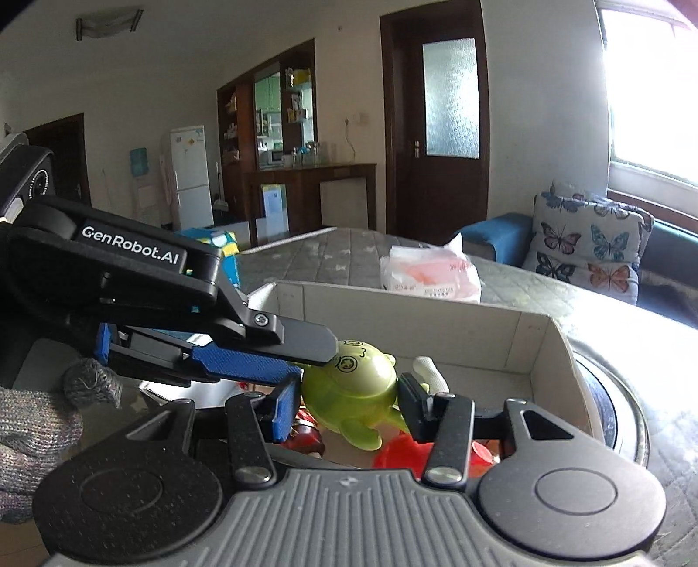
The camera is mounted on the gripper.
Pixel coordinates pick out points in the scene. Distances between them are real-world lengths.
How far is the point at <126, 302> away from the point at <511, 285>? Round it.

approx 20 inches

Camera-to-point at <488, 134> range? Round it.

Looks like 67 inches.

Please give distance of the point at <350, 503> from the point at <408, 182>. Round it.

That's roughly 105 inches.

What's the range from the camera to the point at <401, 43>? Round it.

Roughly 76 inches from the viewpoint.

If I drew a straight line from the point at <401, 43> to the point at <593, 224>, how long would it be? Round it.

About 78 inches apart.

So how far away from us is the point at <593, 224> in this picture? Round it.

46 inches.

Compared to the point at <126, 302>, how much farther from the lens is the point at <511, 285>? Round it.

15 inches farther.

Range to the point at <408, 182>? Round it.

Roughly 98 inches.

